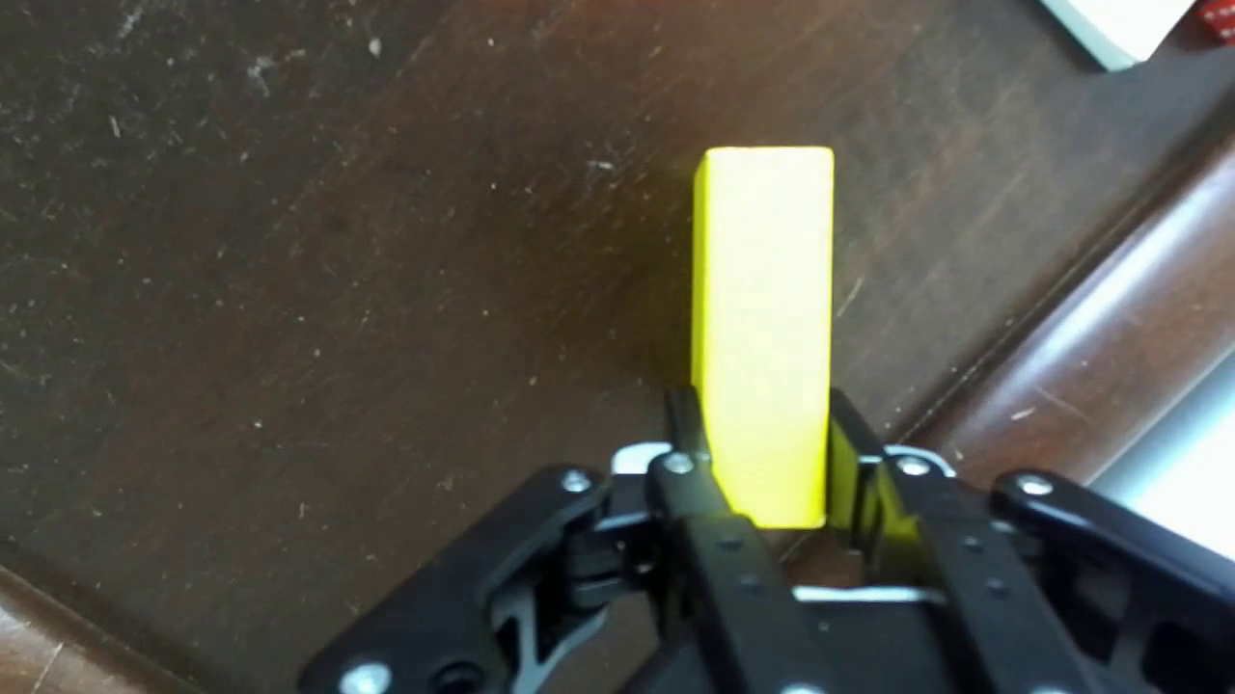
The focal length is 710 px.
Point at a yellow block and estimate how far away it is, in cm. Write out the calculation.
Pixel: (760, 340)
Edge pixels: (693, 335), (829, 338)
Size in pixels = sqrt((829 - 693)**2 + (338 - 335)**2) = 136 px
True size ~ 2.9 cm
Distance from the camera = focal length * true size / size in pixels = 710 * 2.9 / 136 = 15.1 cm
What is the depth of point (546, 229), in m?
0.196
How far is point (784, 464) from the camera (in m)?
0.150
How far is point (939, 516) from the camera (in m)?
0.105
